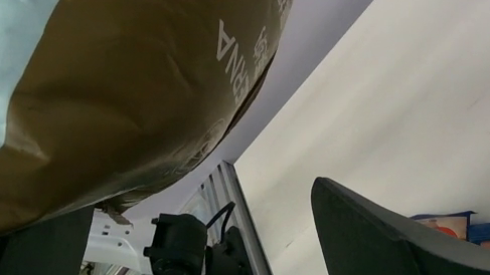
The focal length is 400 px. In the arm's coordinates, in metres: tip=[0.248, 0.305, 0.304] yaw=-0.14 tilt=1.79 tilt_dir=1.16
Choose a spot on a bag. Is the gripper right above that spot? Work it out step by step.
Bag: pixel (141, 41)
Going straight down, the gripper lands: below the picture
Error right in the picture ≈ 0.045 m
Error up in the picture ≈ -0.037 m (as if seen from straight overhead; perspective puts the point's pixel above the landing spot)
Picture right, in the arm's axes = (cos(yaw), sin(yaw)) = (cos(-0.14), sin(-0.14)) = (0.990, -0.140)
Picture up, in the arm's axes = (-sin(yaw), cos(yaw)) = (0.140, 0.990)
Move = error right × picture right + error up × picture up = 0.045 × (0.990, -0.140) + (-0.037) × (0.140, 0.990) = (0.039, -0.043) m
Target = tip + move = (0.248, 0.305) + (0.039, -0.043) = (0.287, 0.262) m
Length of the move = √(0.039² + (-0.043)²) = 0.058 m
Lined up (within 0.02 m)? 0.058 ≥ 0.02, so no
